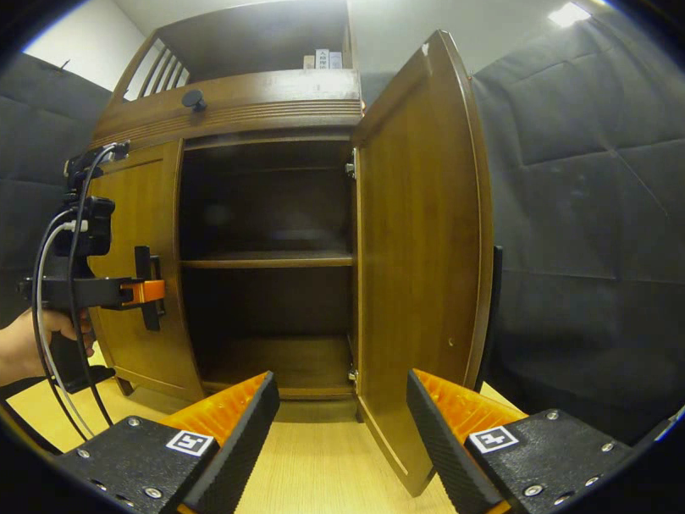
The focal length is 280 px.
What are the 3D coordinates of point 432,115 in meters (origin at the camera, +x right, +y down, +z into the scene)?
(0.067, -0.118, 0.168)

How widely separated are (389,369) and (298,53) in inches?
37.29

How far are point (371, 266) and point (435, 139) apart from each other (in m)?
0.227

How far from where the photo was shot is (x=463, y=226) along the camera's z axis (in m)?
0.151

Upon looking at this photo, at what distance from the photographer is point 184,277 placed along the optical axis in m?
0.391

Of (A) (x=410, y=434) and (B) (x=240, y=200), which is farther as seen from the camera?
(B) (x=240, y=200)

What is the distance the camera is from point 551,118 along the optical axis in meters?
0.531

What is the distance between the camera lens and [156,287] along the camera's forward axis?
1.048ft

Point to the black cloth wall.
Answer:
(610, 221)

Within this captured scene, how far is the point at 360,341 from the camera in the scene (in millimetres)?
422

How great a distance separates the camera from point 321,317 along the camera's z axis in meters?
0.748

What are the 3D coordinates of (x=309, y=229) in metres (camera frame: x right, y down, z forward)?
(-0.085, -0.079, 0.688)

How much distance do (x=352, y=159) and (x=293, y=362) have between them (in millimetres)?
496

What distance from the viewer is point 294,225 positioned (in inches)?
26.92

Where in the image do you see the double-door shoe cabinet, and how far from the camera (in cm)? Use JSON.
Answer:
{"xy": [237, 111], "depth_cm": 35.9}

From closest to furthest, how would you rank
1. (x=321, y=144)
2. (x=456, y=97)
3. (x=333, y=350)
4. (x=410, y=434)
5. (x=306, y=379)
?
(x=456, y=97) → (x=410, y=434) → (x=321, y=144) → (x=306, y=379) → (x=333, y=350)

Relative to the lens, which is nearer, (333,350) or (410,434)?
(410,434)

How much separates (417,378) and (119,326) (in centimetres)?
53.1

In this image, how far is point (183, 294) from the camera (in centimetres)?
38.7

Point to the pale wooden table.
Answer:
[314,491]
